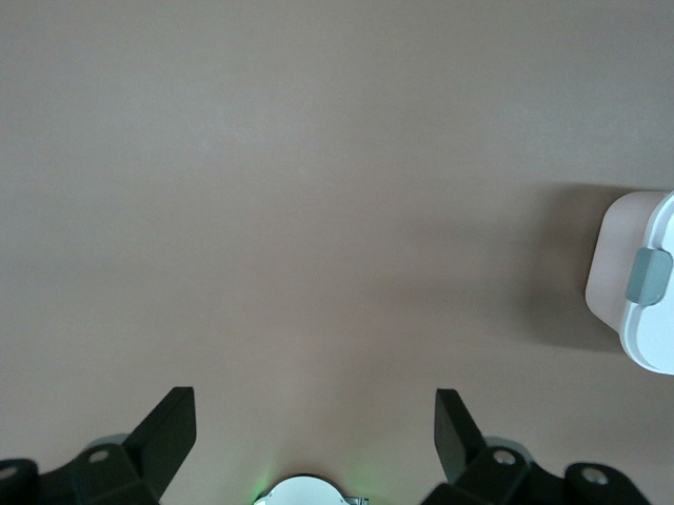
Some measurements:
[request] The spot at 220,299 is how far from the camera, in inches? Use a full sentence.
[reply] As far as I can tell, the spot at 220,299 is 25.4 inches from the camera.
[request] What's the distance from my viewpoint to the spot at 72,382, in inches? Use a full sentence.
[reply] The distance from the camera to the spot at 72,382 is 27.0 inches.
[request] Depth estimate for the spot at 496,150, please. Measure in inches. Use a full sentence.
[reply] From the lens, the spot at 496,150 is about 23.1 inches away.
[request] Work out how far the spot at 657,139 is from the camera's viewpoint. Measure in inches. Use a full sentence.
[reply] The camera sees the spot at 657,139 at a depth of 22.7 inches.
